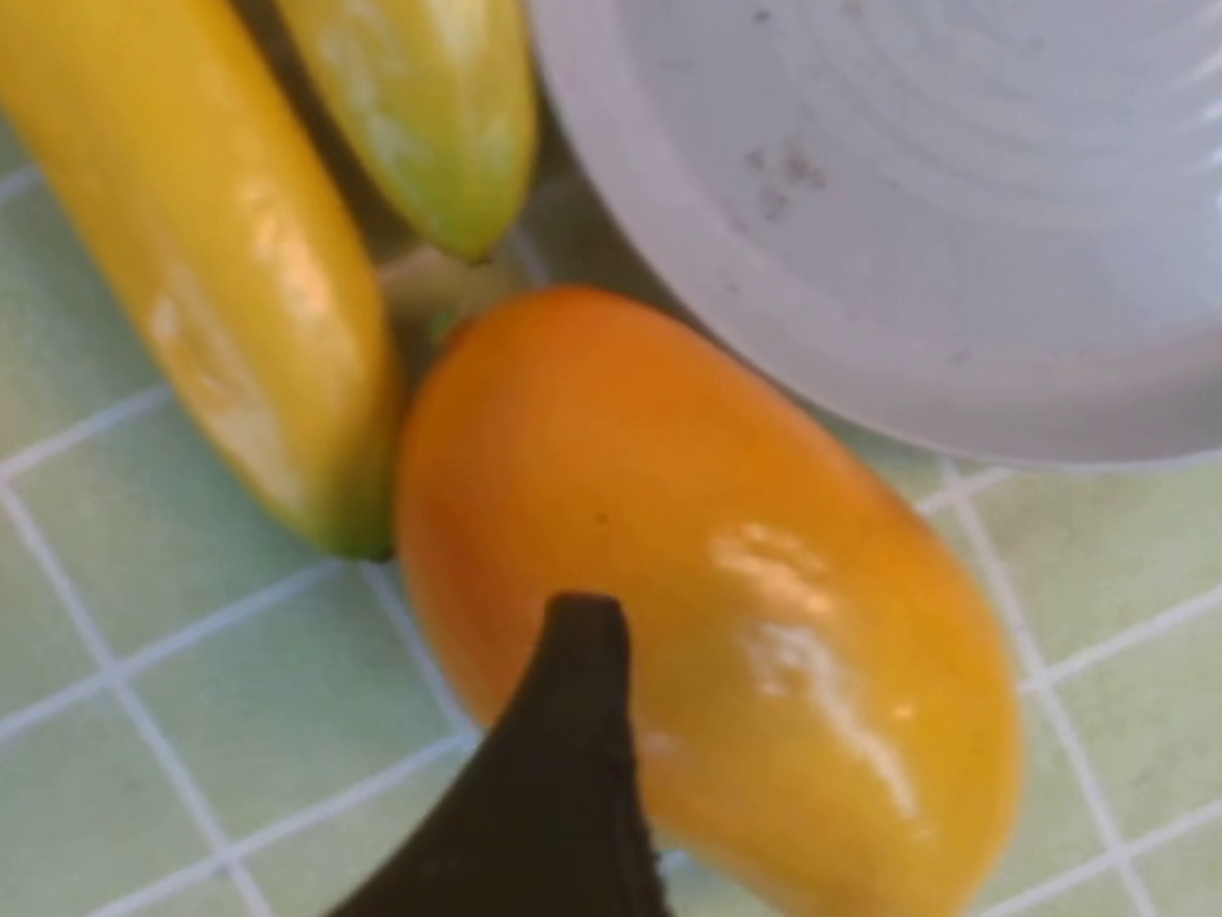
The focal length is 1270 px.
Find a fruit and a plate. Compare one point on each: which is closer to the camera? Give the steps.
Fruit: pixel (829, 710), depth ≈ 16.6 cm
Plate: pixel (905, 138), depth ≈ 20.6 cm
Depths: 16.6 < 20.6
Answer: fruit
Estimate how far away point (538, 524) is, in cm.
16.7
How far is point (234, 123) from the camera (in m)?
0.177
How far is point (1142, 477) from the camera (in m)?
0.220
